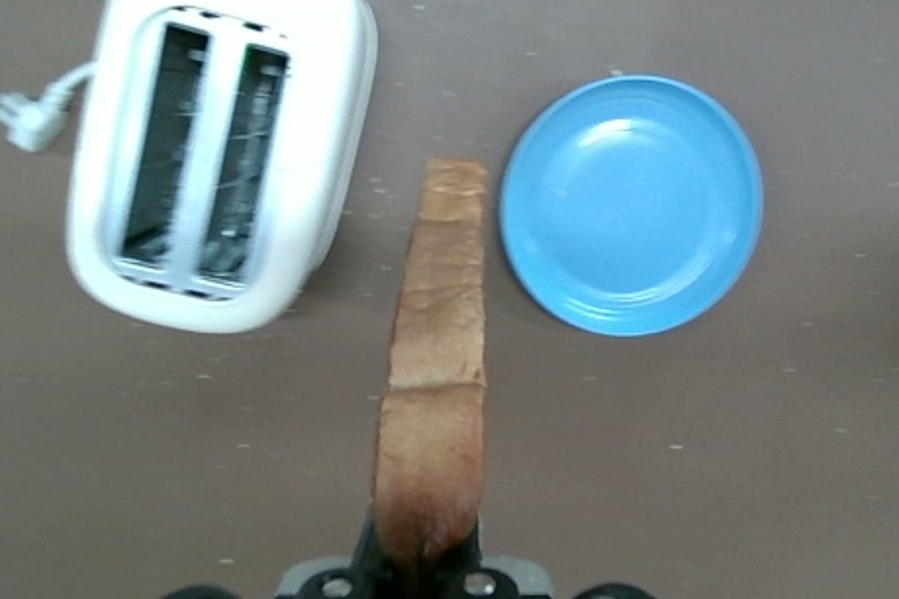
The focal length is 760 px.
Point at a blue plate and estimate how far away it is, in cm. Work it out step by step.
Pixel: (633, 181)
Edge pixels: (630, 75), (630, 335)
Span in the image = 335 - 75 = 260 px
Physical span: about 19.8 cm
Depth = focal length * physical span / span in the image = 760 * 19.8 / 260 = 57.9 cm
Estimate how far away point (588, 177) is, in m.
0.58
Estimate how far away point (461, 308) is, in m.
0.16
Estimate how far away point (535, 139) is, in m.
0.56
